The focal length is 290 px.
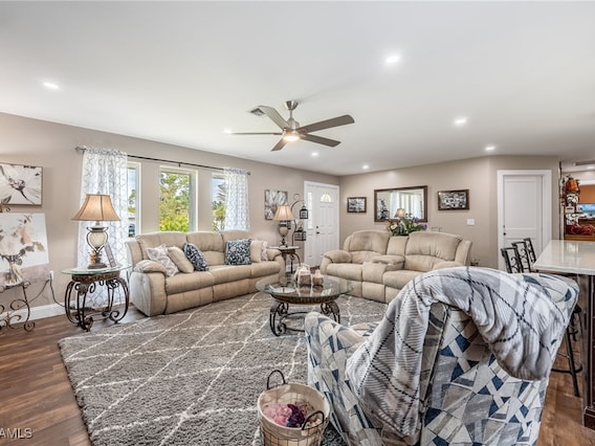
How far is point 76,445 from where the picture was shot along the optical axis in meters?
1.55

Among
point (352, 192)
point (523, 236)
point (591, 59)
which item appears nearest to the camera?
point (591, 59)

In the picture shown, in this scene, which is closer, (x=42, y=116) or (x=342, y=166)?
(x=42, y=116)

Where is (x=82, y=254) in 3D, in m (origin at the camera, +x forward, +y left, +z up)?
(3.77, 2.84, -0.42)

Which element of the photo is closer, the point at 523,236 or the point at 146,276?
the point at 146,276

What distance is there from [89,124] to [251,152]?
243cm

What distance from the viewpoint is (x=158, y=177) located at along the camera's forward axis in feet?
15.1

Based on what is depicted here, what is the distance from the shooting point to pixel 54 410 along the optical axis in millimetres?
1819

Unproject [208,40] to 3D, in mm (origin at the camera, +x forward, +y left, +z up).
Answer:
(2052, 634, 1306)

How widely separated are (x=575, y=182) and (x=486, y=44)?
16.7ft

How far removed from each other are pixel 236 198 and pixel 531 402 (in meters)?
5.07

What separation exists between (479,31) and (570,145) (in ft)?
14.6

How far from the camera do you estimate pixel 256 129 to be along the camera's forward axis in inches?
158

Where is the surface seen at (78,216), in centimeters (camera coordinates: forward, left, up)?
(322, 248, 8)

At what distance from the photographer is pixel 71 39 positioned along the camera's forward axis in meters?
2.03

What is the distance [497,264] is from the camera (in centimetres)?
555

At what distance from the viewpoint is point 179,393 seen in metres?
1.97

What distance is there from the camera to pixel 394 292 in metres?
3.97

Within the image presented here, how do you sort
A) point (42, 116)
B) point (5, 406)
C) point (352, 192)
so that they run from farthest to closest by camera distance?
point (352, 192), point (42, 116), point (5, 406)

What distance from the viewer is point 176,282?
3625 millimetres

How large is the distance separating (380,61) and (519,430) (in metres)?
2.41

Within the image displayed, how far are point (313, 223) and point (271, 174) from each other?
1.78 m

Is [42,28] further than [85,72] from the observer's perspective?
No
